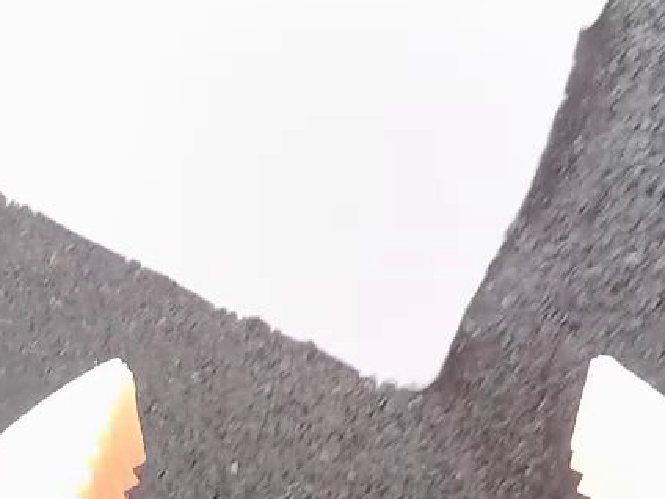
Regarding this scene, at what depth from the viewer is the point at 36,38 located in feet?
0.604

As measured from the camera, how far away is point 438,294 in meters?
0.136

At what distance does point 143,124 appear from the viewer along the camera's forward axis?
0.167 metres

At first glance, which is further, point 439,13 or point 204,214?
point 204,214

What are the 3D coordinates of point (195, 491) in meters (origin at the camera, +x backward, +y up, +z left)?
(-0.163, -0.048, 0.027)

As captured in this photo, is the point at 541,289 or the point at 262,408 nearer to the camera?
the point at 541,289

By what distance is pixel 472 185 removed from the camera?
13.3cm

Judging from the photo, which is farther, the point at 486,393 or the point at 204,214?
the point at 204,214

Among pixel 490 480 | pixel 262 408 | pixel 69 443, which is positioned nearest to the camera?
pixel 69 443

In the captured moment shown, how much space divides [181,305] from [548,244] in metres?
0.072

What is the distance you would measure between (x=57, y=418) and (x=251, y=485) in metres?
0.050

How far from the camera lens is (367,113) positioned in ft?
0.464

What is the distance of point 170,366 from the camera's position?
165 millimetres

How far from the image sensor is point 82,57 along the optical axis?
0.176 metres

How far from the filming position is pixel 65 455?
108mm

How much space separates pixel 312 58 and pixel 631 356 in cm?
7.2

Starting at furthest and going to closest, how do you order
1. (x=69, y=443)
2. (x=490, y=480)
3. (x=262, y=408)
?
(x=262, y=408) > (x=490, y=480) > (x=69, y=443)

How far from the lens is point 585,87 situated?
123 millimetres

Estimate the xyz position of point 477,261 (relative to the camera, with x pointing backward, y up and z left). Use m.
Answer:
(-0.133, -0.002, -0.022)

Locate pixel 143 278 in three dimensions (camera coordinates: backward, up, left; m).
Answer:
(-0.167, -0.006, 0.037)

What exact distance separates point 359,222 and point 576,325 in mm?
40

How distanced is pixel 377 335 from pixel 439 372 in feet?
0.041
